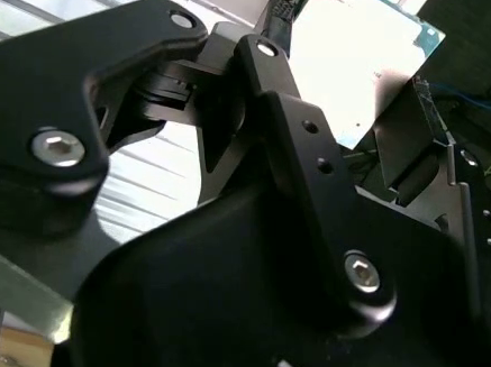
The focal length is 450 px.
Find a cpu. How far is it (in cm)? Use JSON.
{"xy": [380, 46], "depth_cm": 14.5}
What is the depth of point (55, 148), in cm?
6.3
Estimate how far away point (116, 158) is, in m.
0.490
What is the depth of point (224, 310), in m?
0.061
